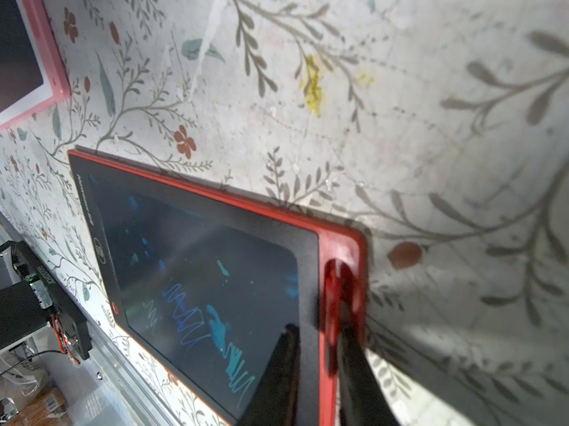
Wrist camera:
### Along the approach direction, how far must the gripper still advance to reach the tablet at (x=214, y=264)?
1.4 inches.

### Shift the hand to face the tablet at (x=214, y=264): how much over and up or down?
2.0 inches to the left, then 0.0 inches up.

